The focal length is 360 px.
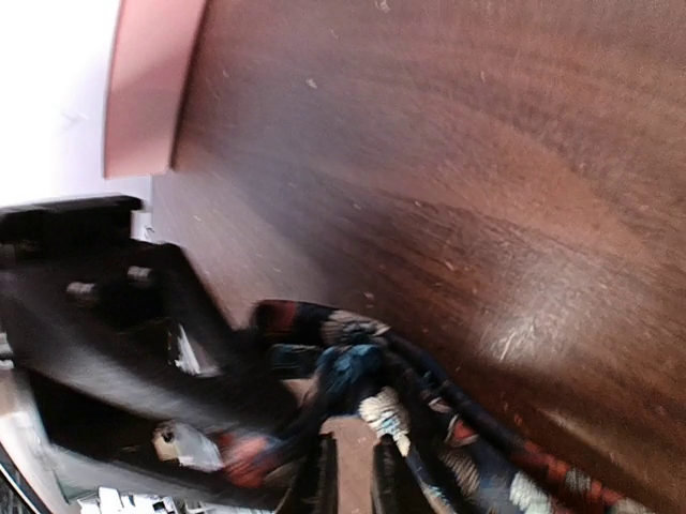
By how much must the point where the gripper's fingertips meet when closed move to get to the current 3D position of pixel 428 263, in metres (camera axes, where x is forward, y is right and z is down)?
(0.008, 0.021, -0.052)

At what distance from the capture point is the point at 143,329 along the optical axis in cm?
10.5

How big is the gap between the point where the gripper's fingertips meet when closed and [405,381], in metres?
0.024

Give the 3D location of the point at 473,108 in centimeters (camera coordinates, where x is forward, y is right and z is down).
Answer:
(8.3, 3.1, -3.7)

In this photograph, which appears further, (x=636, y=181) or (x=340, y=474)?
(x=340, y=474)

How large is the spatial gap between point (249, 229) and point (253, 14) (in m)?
0.135

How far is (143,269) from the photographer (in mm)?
101

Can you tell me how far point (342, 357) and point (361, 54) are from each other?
0.327 feet

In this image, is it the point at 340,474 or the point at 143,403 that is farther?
the point at 340,474

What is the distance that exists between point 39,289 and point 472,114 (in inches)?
4.69

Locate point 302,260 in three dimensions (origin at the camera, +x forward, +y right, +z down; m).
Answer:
(0.155, -0.020, 0.003)

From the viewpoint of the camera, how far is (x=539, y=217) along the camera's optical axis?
73 millimetres

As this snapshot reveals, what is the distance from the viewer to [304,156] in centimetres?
14.7

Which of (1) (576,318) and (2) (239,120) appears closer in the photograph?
(1) (576,318)

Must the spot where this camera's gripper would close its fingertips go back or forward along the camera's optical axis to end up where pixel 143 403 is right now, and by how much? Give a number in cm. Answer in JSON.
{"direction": "back", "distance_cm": 2.4}

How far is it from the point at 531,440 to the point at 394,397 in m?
0.041

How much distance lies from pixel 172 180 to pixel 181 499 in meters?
0.383

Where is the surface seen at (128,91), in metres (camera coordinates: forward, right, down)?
(0.277, -0.209, -0.155)

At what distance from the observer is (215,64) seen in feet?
0.794

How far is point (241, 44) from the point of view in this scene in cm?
19.9

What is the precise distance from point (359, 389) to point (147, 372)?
0.059 metres

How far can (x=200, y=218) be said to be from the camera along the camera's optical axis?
0.284 m

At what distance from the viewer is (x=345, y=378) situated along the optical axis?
98 mm

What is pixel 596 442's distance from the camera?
0.061 metres

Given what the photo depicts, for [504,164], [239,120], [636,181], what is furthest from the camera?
[239,120]

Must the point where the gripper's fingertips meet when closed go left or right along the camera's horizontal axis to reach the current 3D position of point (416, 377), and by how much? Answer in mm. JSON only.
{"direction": "right", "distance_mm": 18}

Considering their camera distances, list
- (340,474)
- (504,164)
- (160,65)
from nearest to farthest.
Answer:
(504,164) → (340,474) → (160,65)
